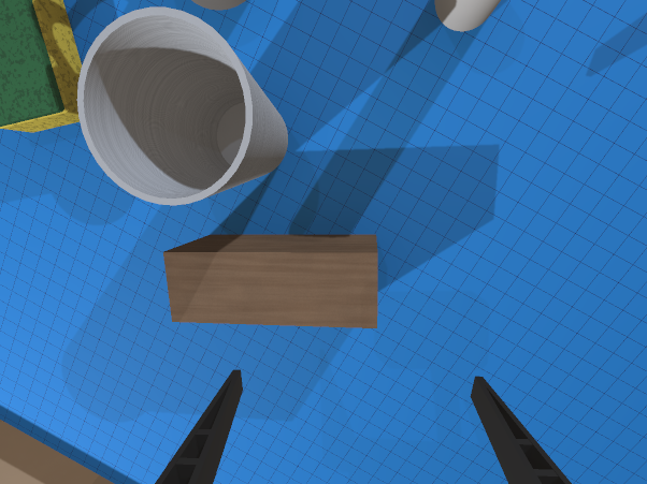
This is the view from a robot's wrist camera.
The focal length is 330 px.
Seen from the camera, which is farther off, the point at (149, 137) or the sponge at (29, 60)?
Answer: The sponge at (29, 60)
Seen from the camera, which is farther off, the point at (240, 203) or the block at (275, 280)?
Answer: The point at (240, 203)
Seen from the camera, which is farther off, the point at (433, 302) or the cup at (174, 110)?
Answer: The point at (433, 302)
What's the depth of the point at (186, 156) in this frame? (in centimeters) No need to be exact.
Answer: 21 centimeters
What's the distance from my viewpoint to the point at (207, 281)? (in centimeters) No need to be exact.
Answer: 21 centimeters
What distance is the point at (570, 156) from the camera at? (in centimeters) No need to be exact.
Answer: 22 centimeters
